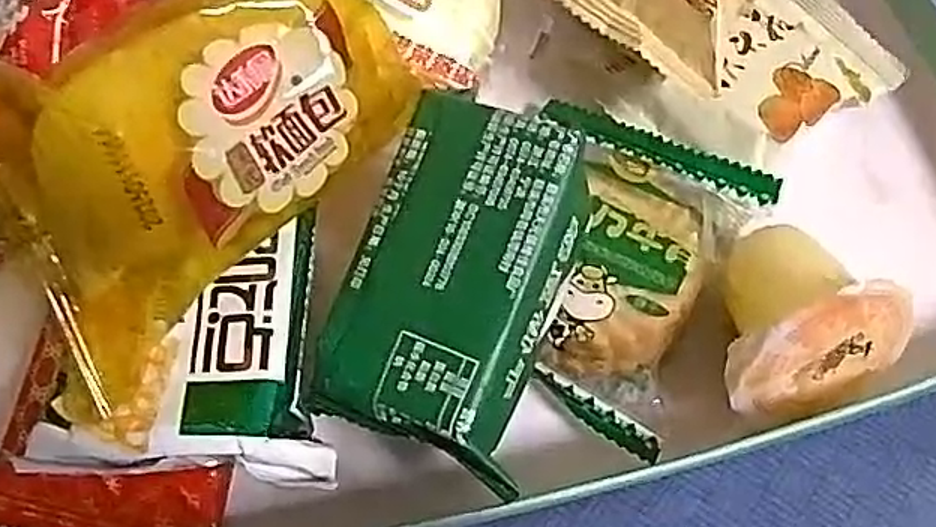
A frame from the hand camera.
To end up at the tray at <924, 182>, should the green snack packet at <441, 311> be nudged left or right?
right
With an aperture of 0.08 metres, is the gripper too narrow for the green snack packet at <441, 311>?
No.
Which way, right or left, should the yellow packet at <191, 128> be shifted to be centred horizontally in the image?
right
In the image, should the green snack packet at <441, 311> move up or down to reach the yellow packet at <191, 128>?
up
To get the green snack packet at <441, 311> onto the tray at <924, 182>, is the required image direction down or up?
up
